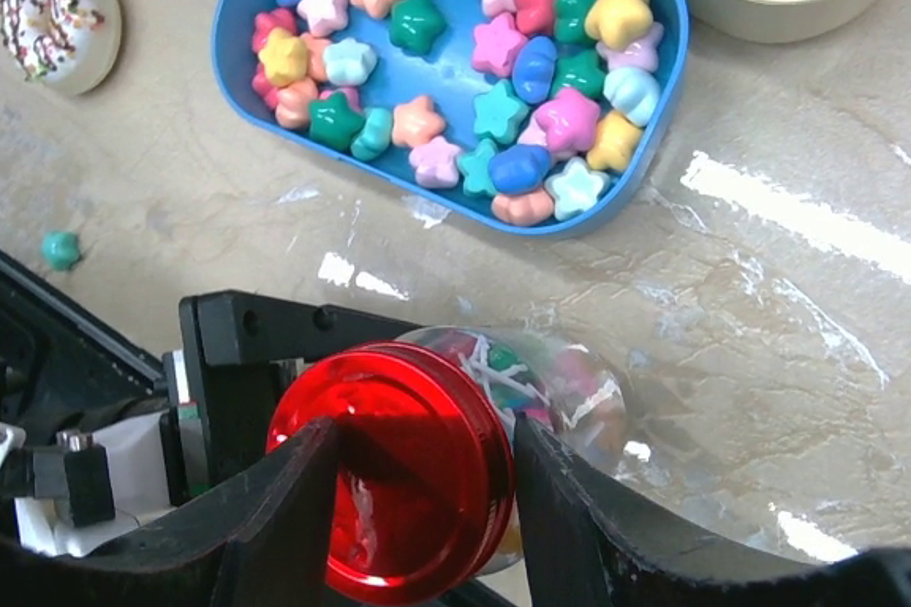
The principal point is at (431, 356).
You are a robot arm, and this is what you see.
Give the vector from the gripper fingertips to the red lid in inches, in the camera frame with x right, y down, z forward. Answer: (0.0, 0.5, -0.4)
